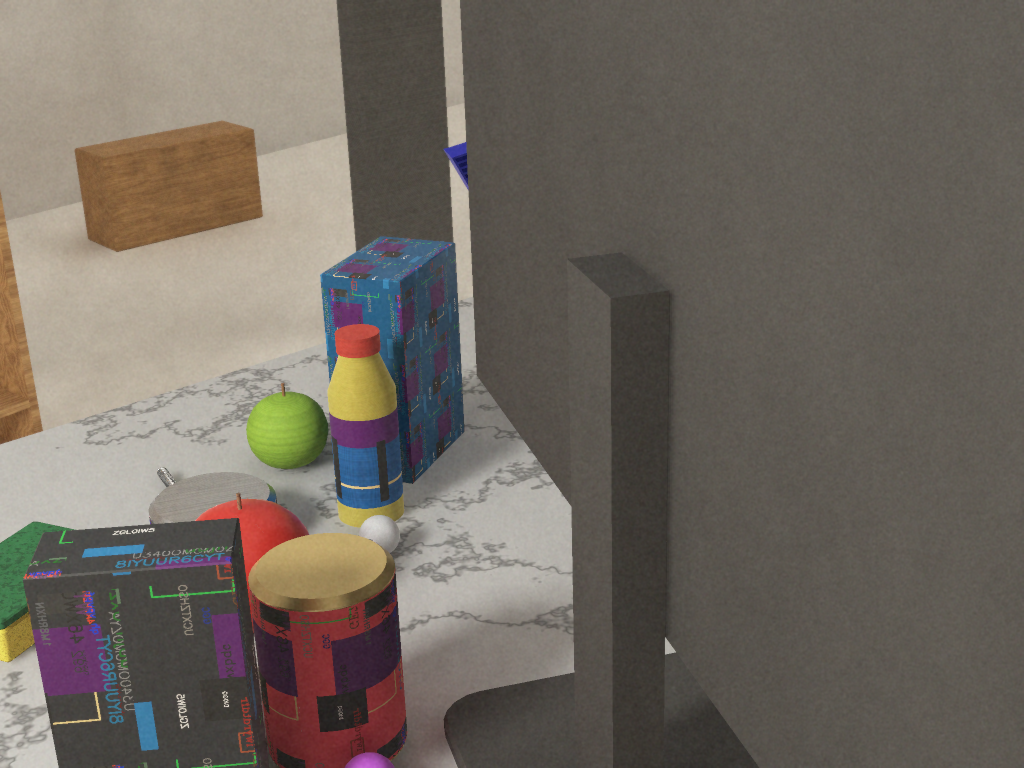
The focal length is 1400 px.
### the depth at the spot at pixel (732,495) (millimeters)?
About 534 millimetres

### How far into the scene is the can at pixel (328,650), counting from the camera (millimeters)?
About 687 millimetres

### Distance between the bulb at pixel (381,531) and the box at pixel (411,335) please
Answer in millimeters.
About 154 millimetres

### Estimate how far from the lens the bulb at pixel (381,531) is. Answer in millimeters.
About 922 millimetres

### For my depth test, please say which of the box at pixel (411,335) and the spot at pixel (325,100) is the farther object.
The spot at pixel (325,100)

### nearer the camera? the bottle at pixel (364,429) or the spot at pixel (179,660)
The spot at pixel (179,660)

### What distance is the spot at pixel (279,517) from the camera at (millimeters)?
About 839 millimetres

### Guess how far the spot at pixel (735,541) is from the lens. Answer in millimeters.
About 537 millimetres

